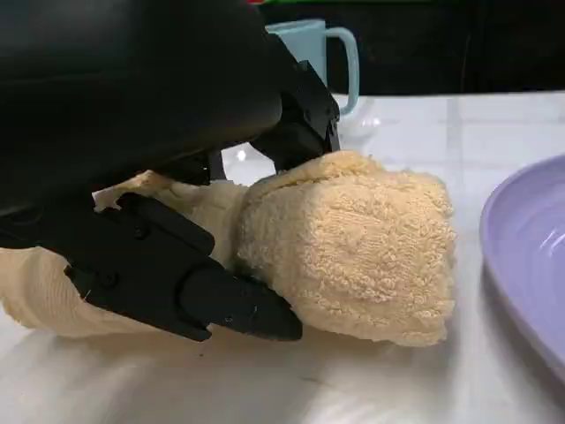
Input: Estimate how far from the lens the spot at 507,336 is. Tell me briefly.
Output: The camera is 12.9 centimetres from the spot at 507,336.
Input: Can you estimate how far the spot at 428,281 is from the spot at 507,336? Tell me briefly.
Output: The distance is about 5.6 centimetres.
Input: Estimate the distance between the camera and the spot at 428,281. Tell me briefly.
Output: 10.2 centimetres, roughly.
